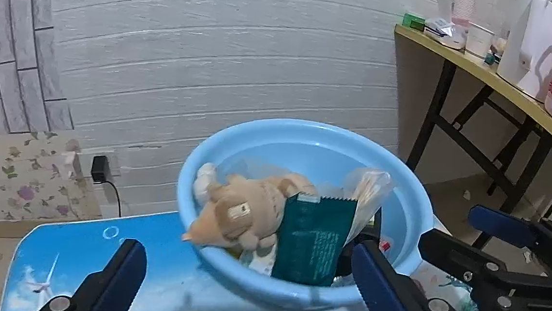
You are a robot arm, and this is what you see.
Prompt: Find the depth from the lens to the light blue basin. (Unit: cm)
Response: About 37.9 cm

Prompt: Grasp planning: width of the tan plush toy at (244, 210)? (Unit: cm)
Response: About 5.5 cm

